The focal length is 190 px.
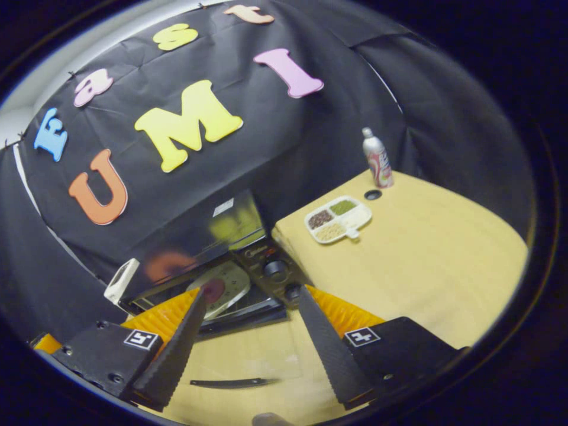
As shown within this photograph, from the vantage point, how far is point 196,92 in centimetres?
52.3

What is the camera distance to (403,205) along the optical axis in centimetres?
43.5

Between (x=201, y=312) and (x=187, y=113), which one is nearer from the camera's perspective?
(x=201, y=312)

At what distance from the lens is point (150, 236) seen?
66.9cm

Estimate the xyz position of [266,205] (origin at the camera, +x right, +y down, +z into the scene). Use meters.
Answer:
(-0.068, -0.033, 0.739)

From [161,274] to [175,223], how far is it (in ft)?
1.55

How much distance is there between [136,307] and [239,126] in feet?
2.28

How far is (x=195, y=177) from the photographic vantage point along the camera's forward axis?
25.09 inches

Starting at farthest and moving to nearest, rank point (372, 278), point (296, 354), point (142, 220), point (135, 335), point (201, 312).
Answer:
point (142, 220) → point (372, 278) → point (296, 354) → point (201, 312) → point (135, 335)

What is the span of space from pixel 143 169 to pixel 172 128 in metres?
0.22

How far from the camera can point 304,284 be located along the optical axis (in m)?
0.30

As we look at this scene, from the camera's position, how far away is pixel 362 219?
0.45 meters

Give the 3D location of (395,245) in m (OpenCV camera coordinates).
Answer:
(0.242, 0.075, 0.347)

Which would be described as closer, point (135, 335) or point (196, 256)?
point (135, 335)

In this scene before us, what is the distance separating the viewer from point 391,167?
2.569 ft

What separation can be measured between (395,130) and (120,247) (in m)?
1.48

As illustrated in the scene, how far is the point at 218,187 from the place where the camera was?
26.44 inches

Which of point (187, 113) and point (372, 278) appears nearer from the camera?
point (372, 278)

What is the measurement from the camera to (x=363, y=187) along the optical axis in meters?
0.61

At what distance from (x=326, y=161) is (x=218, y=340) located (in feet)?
2.45

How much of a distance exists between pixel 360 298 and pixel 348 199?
35.6 centimetres

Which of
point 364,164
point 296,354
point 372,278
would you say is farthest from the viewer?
point 364,164

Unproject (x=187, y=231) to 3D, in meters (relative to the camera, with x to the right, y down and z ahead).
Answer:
(-0.226, 0.049, 0.406)
